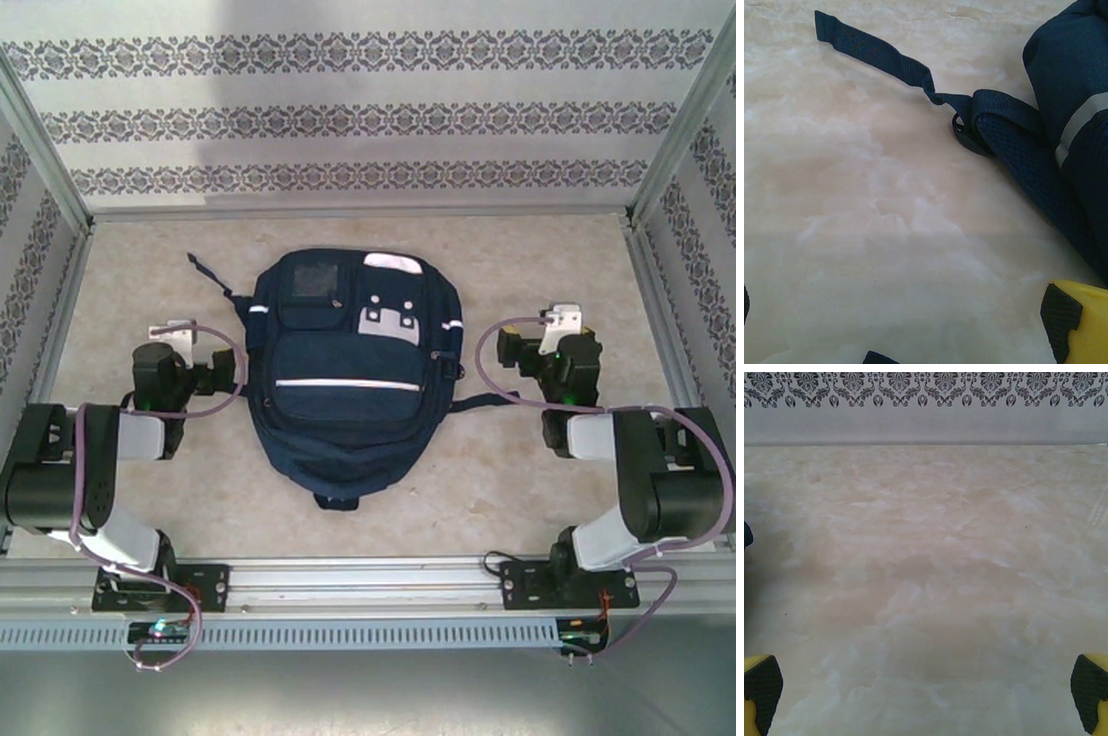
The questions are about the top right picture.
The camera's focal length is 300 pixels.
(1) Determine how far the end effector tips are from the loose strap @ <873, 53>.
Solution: About 20.3 cm
